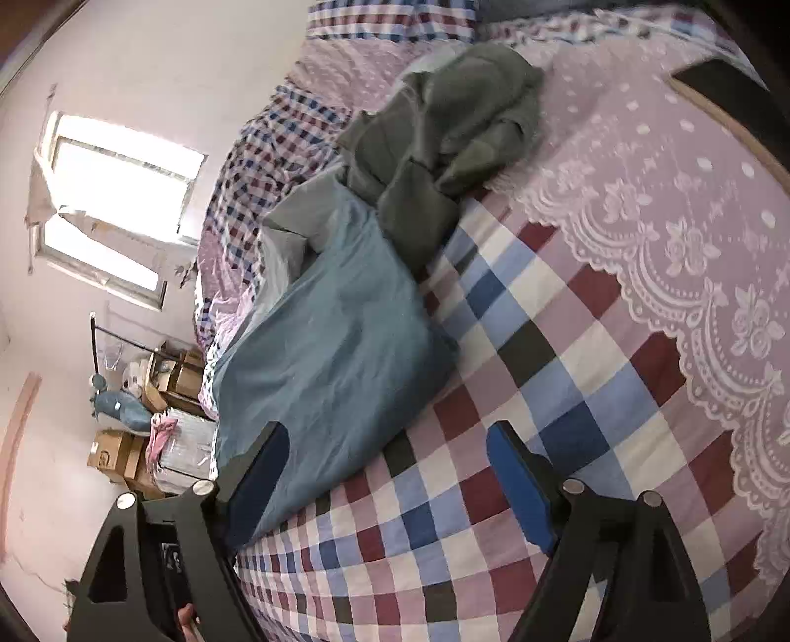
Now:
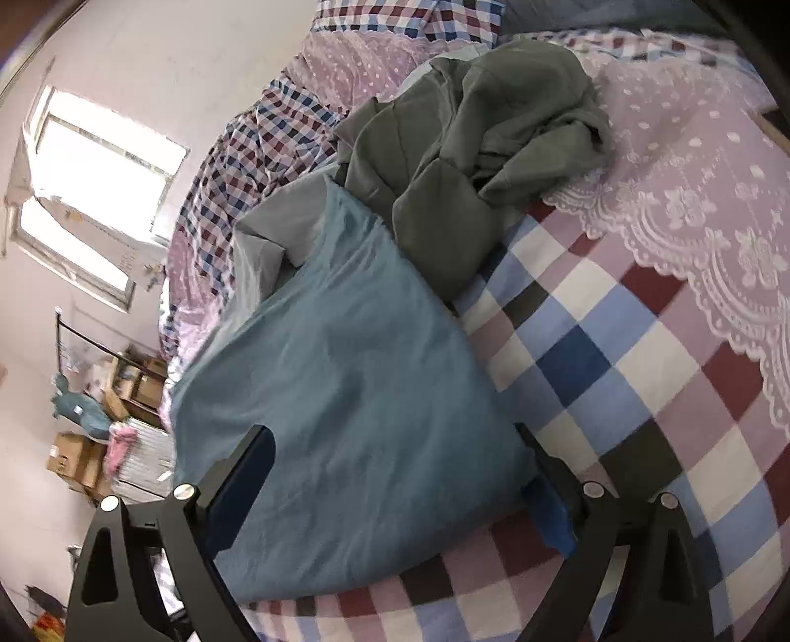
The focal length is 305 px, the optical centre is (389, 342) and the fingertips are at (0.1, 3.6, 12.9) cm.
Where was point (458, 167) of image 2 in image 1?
[425, 165]
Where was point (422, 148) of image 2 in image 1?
[402, 152]
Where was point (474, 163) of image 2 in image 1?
[436, 162]
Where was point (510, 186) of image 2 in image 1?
[456, 179]
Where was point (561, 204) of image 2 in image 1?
[496, 186]
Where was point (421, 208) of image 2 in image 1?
[398, 201]
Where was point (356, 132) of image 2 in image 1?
[352, 141]
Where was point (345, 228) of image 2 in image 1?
[351, 219]
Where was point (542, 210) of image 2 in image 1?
[482, 192]
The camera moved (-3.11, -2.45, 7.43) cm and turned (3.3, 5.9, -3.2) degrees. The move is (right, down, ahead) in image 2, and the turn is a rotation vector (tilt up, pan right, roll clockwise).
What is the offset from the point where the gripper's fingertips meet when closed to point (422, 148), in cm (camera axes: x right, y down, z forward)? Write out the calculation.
Match in image 1: (402, 152)
Lens distortion: significant, but it mostly cancels in the depth
Corrected for the turn = (402, 152) rotated by (-3.3, -5.9, 3.2) degrees = (380, 176)
Shift in x = 380 - 422 = -42 px
Pixels from centre = 380 - 389 = -9 px
Depth = (focal length · move right - pixels from centre · move ahead) / shift = (305 · (-3.11) - (-9) · 7.43) / (-42) = (-948.55 - (-66.87)) / (-42) = -881.68 / (-42) = 21.0 cm
Right of the camera ≈ 2.6 cm
Down from the camera ≈ -15.8 cm
From the fingertips = (right, down, depth) - fingertips = (2.6, -15.8, 21.0) - (0.1, 3.6, 12.9) = (2.5, -19.4, 8.1) cm
Would the fingertips close on that exact spot? no
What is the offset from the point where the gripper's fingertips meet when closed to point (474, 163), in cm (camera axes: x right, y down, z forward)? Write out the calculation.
Match in image 1: (436, 162)
Lens distortion: significant, but it mostly cancels in the depth
Corrected for the turn = (436, 162) rotated by (-3.3, -5.9, 3.2) degrees = (412, 189)
Shift in x = 412 - 474 = -62 px
Pixels from centre = 412 - 389 = 23 px
Depth = (focal length · move right - pixels from centre · move ahead) / shift = (305 · (-3.11) - 23 · 7.43) / (-62) = (-948.55 - 170.89) / (-62) = -1119.44 / (-62) = 18.1 cm
Right of the camera ≈ 5.9 cm
Down from the camera ≈ -12.6 cm
From the fingertips = (right, down, depth) - fingertips = (5.9, -12.6, 18.1) - (0.1, 3.6, 12.9) = (5.8, -16.2, 5.2) cm
Would the fingertips close on that exact spot? no
